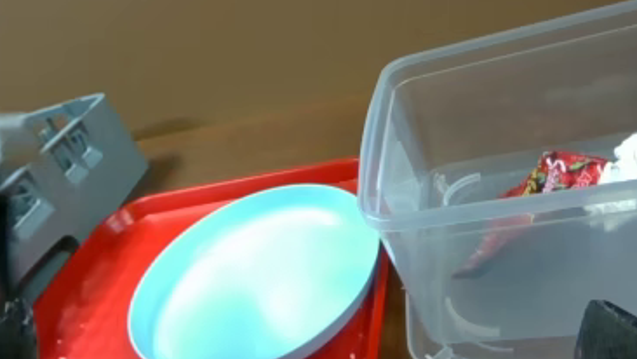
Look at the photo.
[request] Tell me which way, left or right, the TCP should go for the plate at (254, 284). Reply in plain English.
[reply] The plate? left.
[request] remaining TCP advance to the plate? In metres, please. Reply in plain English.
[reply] Around 0.243 m to go.
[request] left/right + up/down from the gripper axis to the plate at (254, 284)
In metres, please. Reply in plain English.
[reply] You'd move 0.038 m left and 0.202 m down.
